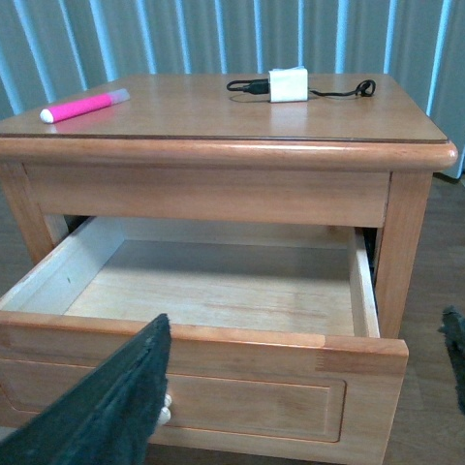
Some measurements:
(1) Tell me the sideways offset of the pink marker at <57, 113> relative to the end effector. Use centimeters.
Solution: 24.2 cm left
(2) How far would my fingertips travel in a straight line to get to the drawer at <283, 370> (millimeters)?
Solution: About 188 mm
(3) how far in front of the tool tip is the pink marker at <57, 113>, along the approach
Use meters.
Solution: About 0.355 m
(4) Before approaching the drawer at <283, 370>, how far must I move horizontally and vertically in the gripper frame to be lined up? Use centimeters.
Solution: 0.1 cm right, 15.0 cm down
